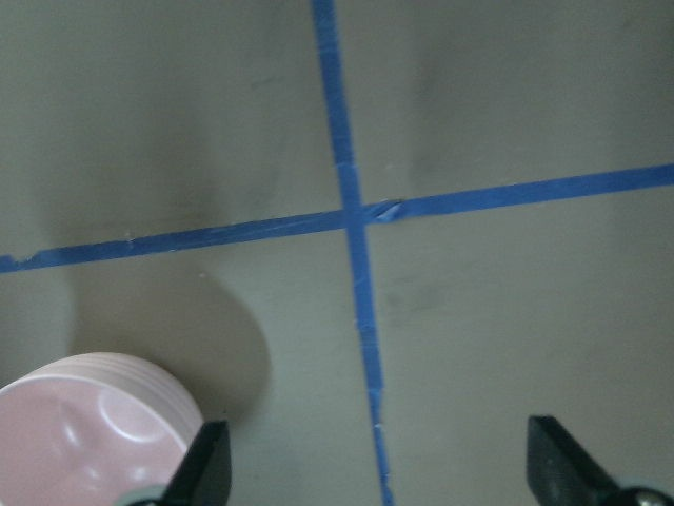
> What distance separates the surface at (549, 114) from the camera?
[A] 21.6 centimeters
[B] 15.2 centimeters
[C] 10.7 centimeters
[A] 21.6 centimeters
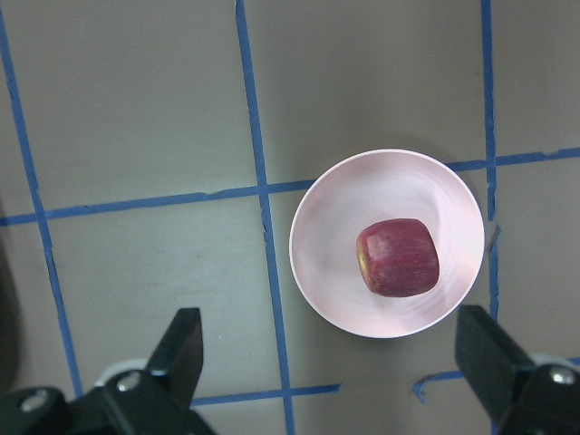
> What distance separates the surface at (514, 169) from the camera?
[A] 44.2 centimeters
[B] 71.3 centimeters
[A] 44.2 centimeters
